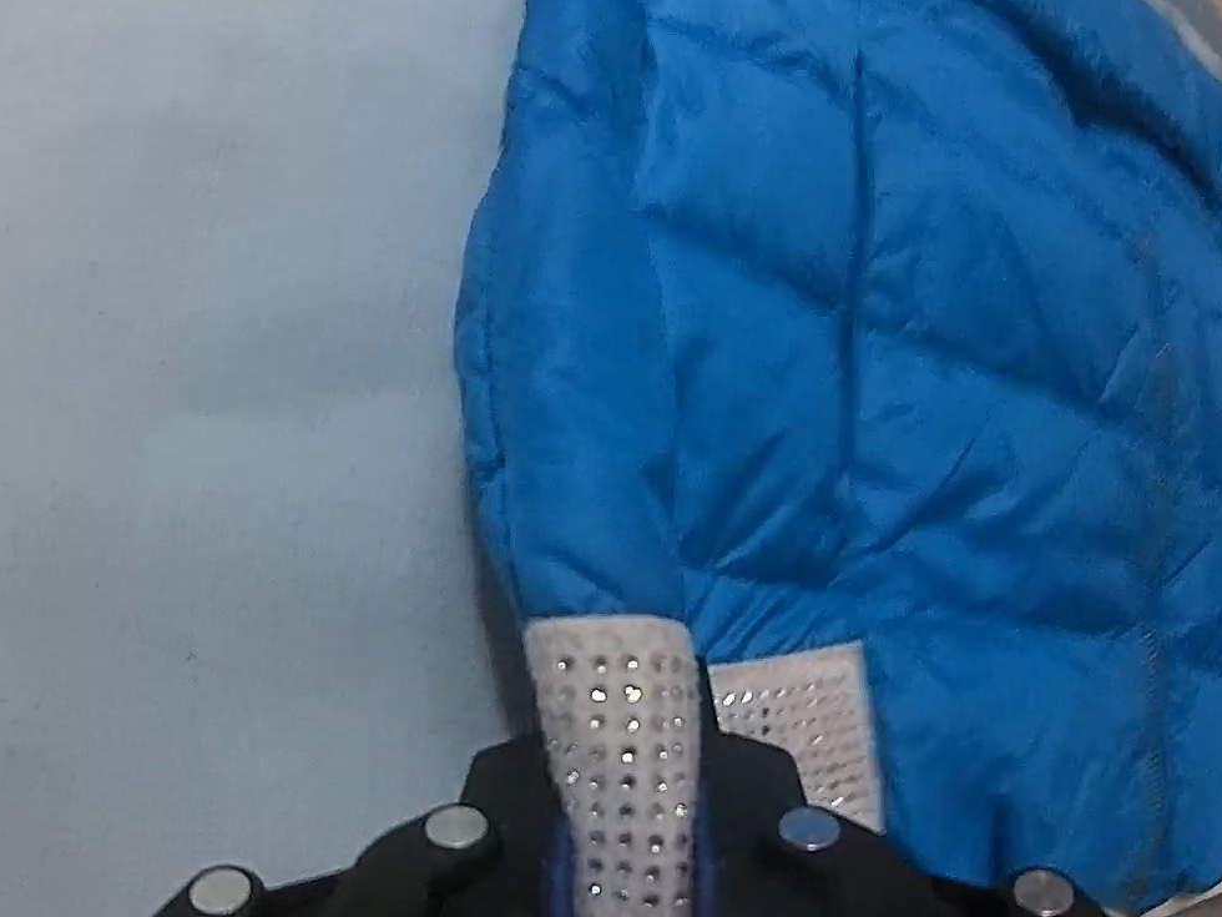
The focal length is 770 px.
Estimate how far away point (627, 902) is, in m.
0.080
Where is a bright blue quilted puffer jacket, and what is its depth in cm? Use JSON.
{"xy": [890, 280], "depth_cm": 15.2}
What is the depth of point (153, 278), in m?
0.128
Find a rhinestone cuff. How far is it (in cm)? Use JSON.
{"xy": [629, 779], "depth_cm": 8.4}
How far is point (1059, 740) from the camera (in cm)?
14.4
